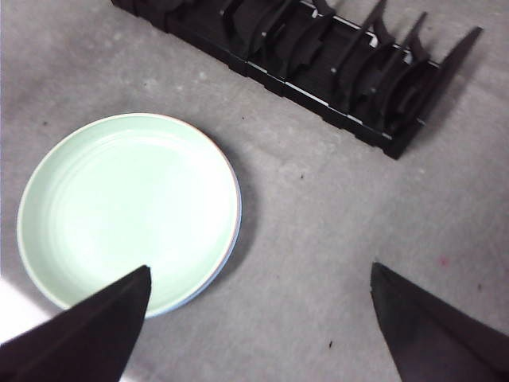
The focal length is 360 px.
the pale green plate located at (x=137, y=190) left/right from fingers (meters)	0.129 to the left
